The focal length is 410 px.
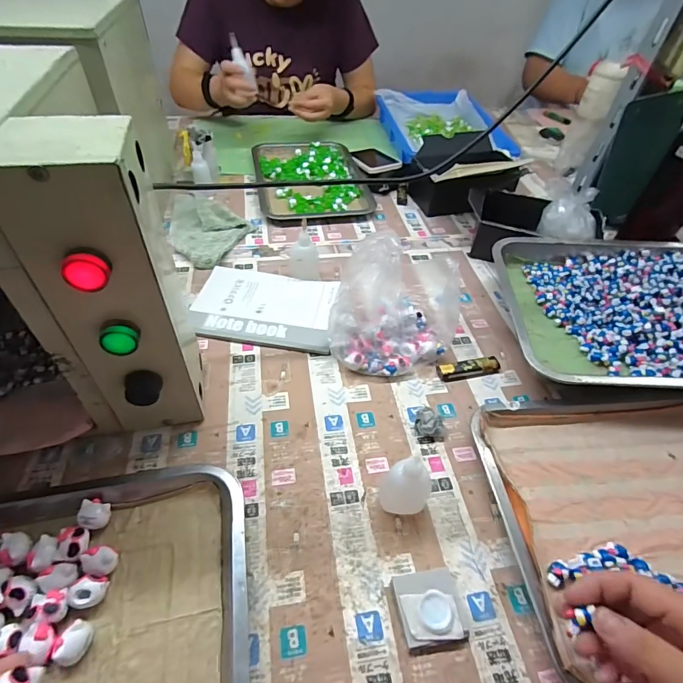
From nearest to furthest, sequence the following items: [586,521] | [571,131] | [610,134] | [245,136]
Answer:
[586,521] < [610,134] < [571,131] < [245,136]

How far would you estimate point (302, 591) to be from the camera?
0.337 m

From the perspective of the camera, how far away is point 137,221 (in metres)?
0.273

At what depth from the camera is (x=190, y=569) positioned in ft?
1.119

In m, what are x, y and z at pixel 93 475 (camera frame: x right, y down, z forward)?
(-0.238, 0.129, 0.394)

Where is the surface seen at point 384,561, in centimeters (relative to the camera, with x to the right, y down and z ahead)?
(3.7, 19.1, 35.6)

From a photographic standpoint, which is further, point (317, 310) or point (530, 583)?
point (317, 310)

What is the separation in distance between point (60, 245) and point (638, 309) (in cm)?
62.6

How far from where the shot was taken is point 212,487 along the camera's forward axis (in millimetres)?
378

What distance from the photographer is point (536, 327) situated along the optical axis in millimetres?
544

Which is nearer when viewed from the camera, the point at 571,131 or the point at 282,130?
the point at 571,131

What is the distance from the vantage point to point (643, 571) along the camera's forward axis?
0.353m

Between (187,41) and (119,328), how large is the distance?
0.944m

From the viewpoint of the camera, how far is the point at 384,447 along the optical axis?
1.425ft

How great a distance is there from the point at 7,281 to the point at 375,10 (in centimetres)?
219.2

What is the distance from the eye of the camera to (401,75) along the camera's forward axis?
6.404 ft

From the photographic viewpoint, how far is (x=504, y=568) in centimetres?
36.1

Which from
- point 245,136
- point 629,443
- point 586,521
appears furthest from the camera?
point 245,136

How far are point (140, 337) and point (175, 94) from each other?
0.913 metres

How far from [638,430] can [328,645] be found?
396mm

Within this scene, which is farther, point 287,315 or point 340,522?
point 287,315

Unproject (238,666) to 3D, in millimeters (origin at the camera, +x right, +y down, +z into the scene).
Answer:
(-72, 225, 285)

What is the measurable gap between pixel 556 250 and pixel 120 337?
23.50 inches
